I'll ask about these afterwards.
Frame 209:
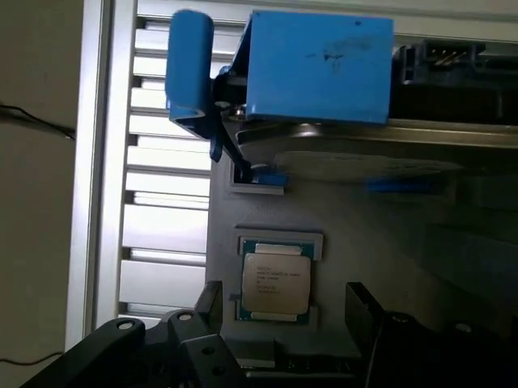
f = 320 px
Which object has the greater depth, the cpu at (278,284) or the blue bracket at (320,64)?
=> cpu
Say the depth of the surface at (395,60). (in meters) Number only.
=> 0.06
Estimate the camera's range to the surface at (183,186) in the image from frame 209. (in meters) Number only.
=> 0.22
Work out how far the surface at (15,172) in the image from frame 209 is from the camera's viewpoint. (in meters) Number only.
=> 1.03
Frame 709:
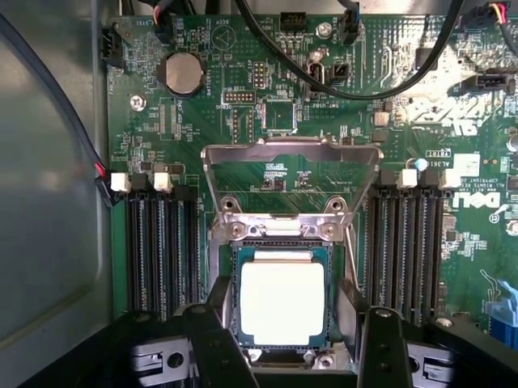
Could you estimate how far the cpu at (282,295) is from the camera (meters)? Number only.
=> 0.16
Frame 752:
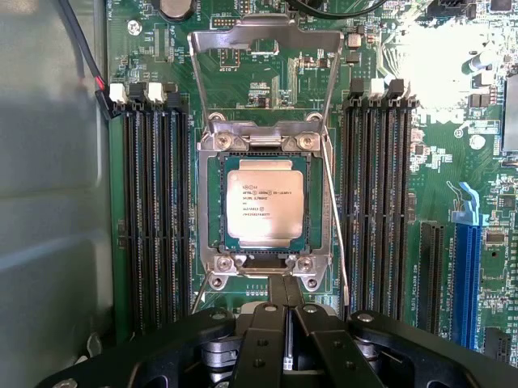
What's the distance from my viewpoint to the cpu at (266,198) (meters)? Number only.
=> 0.18
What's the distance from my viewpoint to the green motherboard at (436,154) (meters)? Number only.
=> 0.18
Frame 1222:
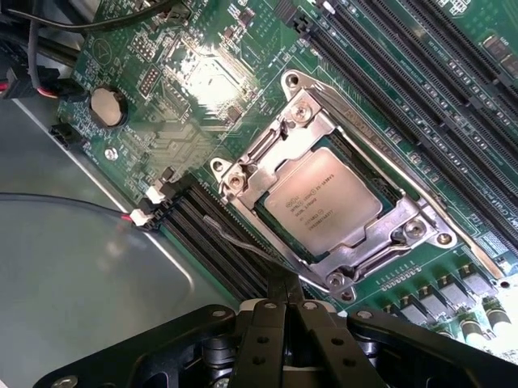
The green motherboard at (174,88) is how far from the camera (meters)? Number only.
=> 0.16
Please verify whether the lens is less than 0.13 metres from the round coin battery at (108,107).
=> Nope
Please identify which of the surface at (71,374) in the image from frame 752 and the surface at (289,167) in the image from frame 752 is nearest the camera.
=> surface at (71,374) in the image from frame 752
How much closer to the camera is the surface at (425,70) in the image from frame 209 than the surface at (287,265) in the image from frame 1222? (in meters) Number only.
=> 0.11
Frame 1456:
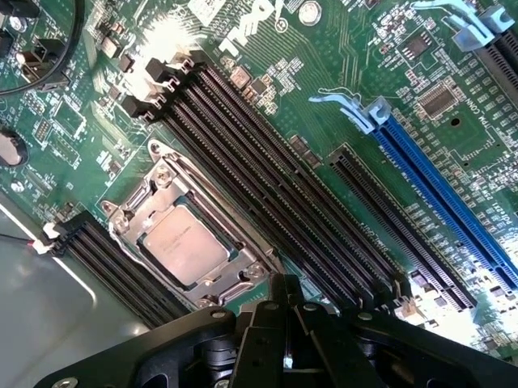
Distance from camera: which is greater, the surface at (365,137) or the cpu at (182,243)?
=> cpu at (182,243)
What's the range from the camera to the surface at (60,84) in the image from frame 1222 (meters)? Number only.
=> 0.17
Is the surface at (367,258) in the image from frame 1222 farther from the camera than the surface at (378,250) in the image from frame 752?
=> Nope
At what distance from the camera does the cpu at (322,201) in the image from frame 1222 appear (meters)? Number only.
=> 0.14
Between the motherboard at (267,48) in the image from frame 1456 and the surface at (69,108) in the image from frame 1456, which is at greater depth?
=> surface at (69,108) in the image from frame 1456
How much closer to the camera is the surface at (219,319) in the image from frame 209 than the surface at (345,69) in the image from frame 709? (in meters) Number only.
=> 0.02
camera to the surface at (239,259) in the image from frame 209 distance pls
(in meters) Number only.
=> 0.20
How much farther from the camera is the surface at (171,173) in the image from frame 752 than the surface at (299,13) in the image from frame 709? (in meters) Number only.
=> 0.03
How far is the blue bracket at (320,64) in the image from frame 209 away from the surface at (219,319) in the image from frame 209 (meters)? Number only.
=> 0.11
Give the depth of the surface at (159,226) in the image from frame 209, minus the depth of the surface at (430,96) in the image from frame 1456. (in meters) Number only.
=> 0.10
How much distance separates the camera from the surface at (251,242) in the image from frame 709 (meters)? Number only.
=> 0.16
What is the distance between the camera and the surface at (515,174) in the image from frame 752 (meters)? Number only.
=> 0.18
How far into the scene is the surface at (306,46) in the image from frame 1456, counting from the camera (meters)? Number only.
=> 0.12
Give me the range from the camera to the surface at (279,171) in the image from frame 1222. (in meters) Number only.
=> 0.15
